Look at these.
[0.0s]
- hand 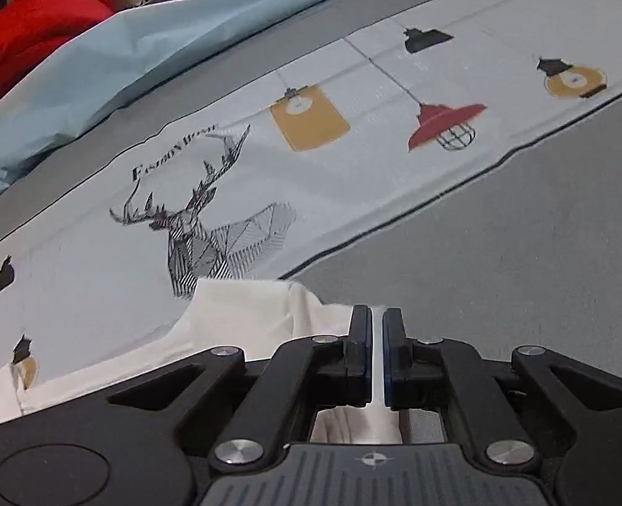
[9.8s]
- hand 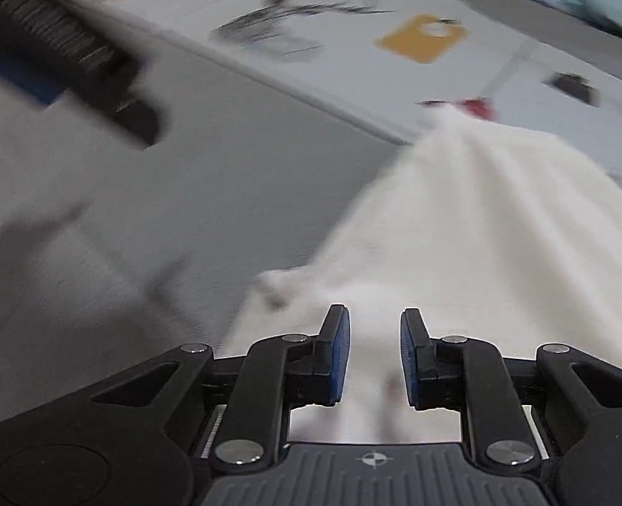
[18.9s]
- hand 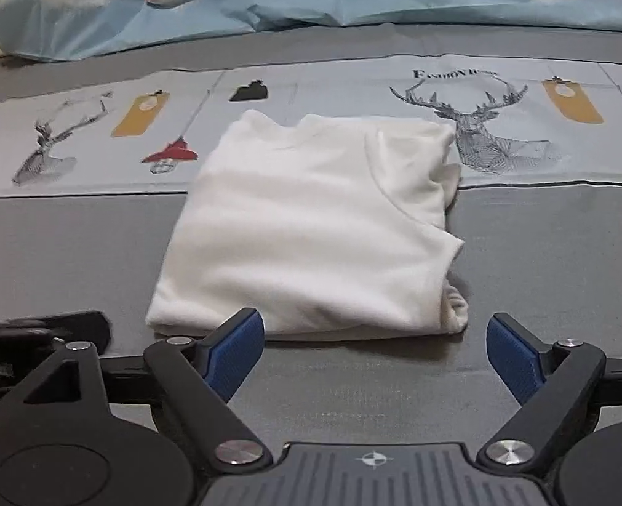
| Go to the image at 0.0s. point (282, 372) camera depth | 8.7 centimetres |
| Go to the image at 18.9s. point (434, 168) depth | 38.2 centimetres |
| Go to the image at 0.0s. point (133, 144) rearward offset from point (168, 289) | 19.7 centimetres |
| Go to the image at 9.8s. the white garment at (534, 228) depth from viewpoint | 24.0 centimetres |
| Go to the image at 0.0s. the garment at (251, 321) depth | 31.2 centimetres |
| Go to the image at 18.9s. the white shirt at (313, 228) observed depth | 36.0 centimetres |
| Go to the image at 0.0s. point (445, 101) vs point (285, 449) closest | point (285, 449) |
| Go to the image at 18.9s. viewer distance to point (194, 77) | 71.0 centimetres |
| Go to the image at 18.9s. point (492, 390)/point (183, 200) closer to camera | point (492, 390) |
